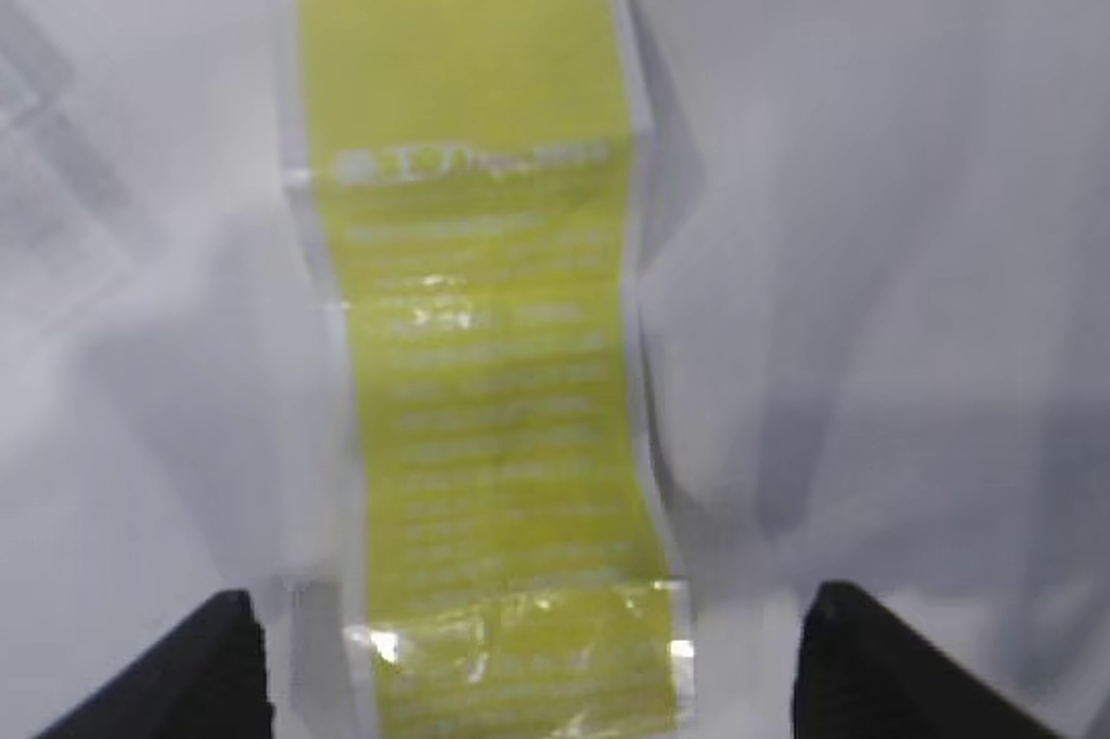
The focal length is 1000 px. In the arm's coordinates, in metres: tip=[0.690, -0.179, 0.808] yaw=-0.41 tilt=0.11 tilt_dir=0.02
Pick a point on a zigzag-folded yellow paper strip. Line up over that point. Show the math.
Zigzag-folded yellow paper strip: at (493, 425)
Going straight down, the gripper lands at: (527, 616)
Gap right in the image ≈ -0.002 m
Gap up in the image ≈ 0.021 m
Image right, in the arm's axes = (cos(yaw), sin(yaw)) = (cos(-0.41), sin(-0.41)) = (0.917, -0.399)
Image up, in the arm's axes = (-sin(yaw), cos(yaw)) = (0.399, 0.917)
Move = gap right * image right + gap up * image up = -0.002 * (0.917, -0.399) + 0.021 * (0.399, 0.917) = (0.007, 0.020) m
Target = tip + move = (0.690, -0.179) + (0.007, 0.020) = (0.697, -0.159) m
Distance to move = sqrt(0.007^2 + 0.020^2) = 0.021 m
Lined up to begin with (within 0.02 m)? 0.021 >= 0.02, so no
